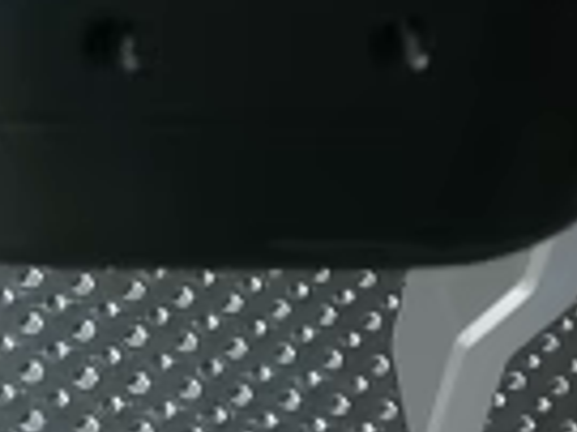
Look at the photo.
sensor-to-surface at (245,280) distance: 51.2 centimetres
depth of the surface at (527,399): 53.4 centimetres
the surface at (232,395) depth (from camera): 48.2 centimetres
